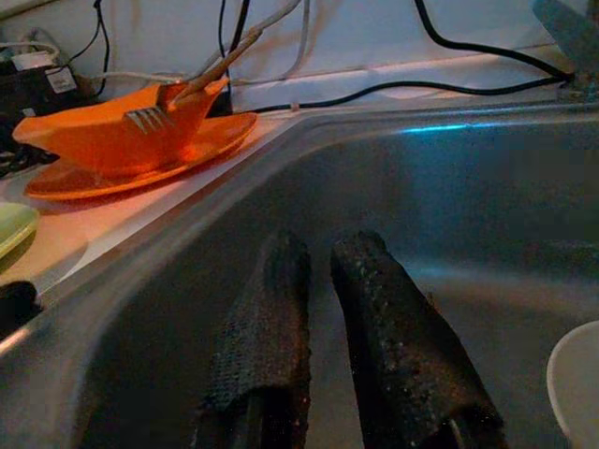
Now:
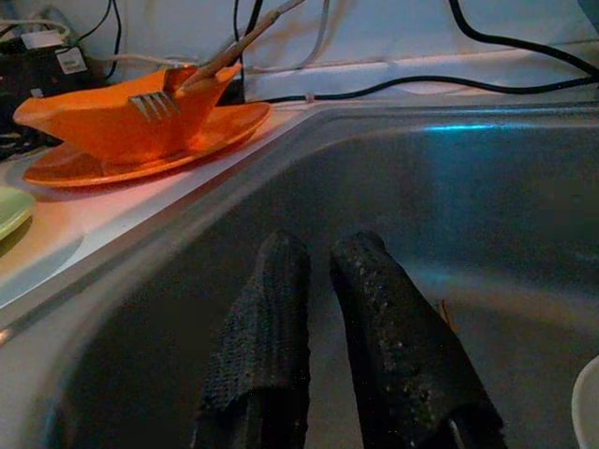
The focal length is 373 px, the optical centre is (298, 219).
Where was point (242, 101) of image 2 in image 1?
[230, 112]
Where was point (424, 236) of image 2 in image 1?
[409, 232]
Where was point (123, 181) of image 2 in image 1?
[120, 193]
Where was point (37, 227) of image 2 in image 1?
[41, 238]
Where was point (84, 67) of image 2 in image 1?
[74, 86]
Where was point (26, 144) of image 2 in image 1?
[21, 162]
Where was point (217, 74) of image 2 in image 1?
[206, 88]
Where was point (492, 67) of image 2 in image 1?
[464, 71]
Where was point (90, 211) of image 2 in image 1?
[91, 222]
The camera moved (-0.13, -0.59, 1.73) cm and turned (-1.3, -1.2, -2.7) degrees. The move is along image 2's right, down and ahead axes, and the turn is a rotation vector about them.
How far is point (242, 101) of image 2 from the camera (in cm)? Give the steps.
In image 1: (230, 112)
Lens distortion: small
Corrected for the turn = (230, 112) rotated by (1.3, 1.2, 2.7) degrees = (243, 100)
Disparity in x = 243 - 242 = 1 px, too small to triangulate
Estimated depth ≈ 50.1 cm
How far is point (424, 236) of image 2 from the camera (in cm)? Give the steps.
In image 1: (409, 232)
Lens distortion: small
Corrected for the turn = (409, 232) rotated by (1.3, 1.2, 2.7) degrees = (417, 229)
Disparity in x = 417 - 424 = -7 px, too small to triangulate
Estimated depth ≈ 35.4 cm
